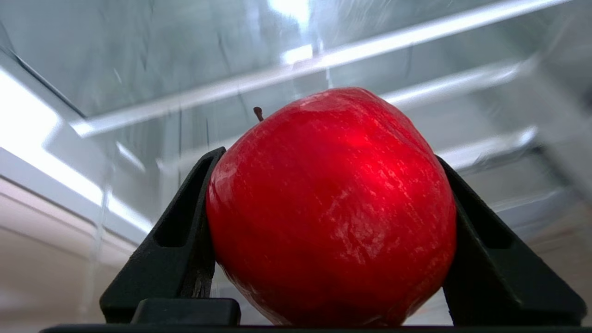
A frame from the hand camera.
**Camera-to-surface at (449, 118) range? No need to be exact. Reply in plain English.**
Looking through the camera, the surface at (449, 118) is about 37 centimeters away.

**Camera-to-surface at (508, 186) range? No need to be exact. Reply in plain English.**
Looking through the camera, the surface at (508, 186) is about 37 centimeters away.

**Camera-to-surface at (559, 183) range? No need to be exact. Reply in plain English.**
Looking through the camera, the surface at (559, 183) is about 37 centimeters away.

